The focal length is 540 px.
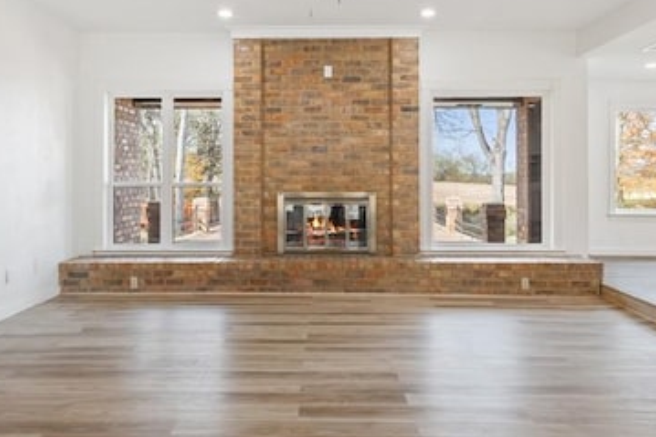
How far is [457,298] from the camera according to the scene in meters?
5.38

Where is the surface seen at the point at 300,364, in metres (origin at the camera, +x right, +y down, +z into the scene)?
(-0.18, 0.92, 3.51)

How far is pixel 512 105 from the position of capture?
6166 mm

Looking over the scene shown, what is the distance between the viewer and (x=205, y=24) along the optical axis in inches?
217

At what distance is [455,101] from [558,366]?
352cm

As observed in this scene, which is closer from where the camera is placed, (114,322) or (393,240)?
(114,322)

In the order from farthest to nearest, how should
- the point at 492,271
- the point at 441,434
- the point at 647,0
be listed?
the point at 492,271, the point at 647,0, the point at 441,434

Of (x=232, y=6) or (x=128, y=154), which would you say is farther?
(x=128, y=154)

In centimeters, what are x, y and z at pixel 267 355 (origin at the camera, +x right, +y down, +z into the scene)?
(-40, 91, 369)

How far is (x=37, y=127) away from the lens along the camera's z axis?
16.7ft

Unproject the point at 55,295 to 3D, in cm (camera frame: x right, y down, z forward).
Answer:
(-275, 76, 551)

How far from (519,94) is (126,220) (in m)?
4.72

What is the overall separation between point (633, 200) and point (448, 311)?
171 inches

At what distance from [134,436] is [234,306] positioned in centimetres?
249

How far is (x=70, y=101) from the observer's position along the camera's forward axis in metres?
5.78

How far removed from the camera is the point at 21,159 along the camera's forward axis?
484 centimetres

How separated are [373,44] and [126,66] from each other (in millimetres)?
2782

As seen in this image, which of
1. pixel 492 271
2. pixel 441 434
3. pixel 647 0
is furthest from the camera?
pixel 492 271

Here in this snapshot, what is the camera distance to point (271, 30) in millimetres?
5640

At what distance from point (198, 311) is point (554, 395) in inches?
119

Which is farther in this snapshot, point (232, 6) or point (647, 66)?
point (647, 66)

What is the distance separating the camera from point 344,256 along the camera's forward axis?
19.1 feet

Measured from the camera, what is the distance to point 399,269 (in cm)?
560
